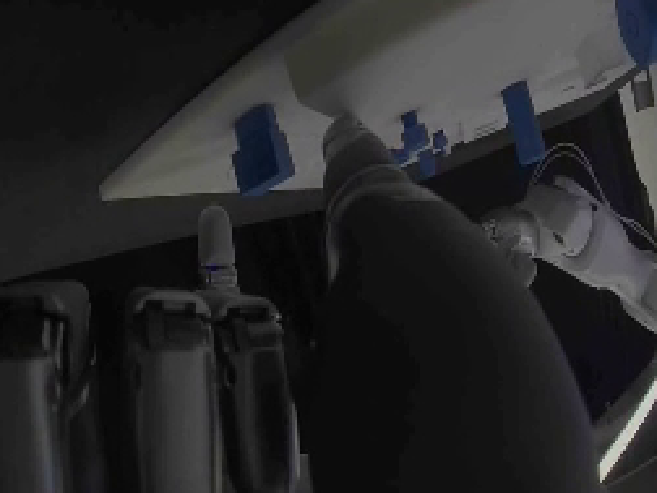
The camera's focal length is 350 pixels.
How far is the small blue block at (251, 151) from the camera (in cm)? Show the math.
Physical size: about 2.2 cm
Edge pixels: (232, 157), (285, 142)
Size in pixels = sqrt((285 - 232)^2 + (157 - 142)^2) = 55 px
Depth = focal length * physical size / size in pixels = 350 * 2.2 / 55 = 14.0 cm
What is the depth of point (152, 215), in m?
0.252
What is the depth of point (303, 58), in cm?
10.1
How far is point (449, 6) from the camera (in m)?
0.079
